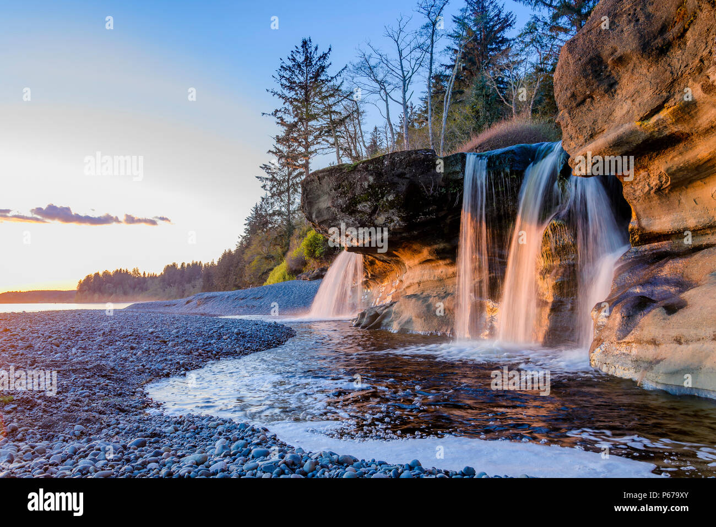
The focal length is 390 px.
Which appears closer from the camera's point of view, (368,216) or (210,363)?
(210,363)

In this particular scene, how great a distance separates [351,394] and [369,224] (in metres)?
8.41

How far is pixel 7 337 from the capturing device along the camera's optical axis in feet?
27.3

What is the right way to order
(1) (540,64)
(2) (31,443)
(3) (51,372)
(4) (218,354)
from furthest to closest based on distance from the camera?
1. (1) (540,64)
2. (4) (218,354)
3. (3) (51,372)
4. (2) (31,443)

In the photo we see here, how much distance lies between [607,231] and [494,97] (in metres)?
21.5

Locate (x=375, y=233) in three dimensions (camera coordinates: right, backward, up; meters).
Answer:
(0.60, -13.37, 1.04)

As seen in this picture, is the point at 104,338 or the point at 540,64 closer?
the point at 104,338

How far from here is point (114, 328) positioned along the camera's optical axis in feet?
33.3

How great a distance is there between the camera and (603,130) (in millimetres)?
7410

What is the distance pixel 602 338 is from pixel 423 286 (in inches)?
309

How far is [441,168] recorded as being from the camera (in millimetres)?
12203

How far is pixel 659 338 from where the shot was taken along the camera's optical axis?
563 cm

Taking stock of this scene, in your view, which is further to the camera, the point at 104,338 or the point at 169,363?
the point at 104,338

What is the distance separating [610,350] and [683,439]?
3.05 m

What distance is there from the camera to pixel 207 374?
23.0ft

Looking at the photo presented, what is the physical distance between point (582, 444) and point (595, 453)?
0.22 meters

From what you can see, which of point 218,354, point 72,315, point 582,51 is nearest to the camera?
point 582,51

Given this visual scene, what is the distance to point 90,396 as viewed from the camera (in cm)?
498

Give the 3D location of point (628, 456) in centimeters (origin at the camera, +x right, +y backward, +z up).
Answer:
(227, -328, -162)

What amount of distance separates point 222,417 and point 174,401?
1205 mm

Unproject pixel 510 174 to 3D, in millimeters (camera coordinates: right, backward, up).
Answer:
(4491, -11445, 2606)

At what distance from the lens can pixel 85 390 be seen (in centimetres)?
516

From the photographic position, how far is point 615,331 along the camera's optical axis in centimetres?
643
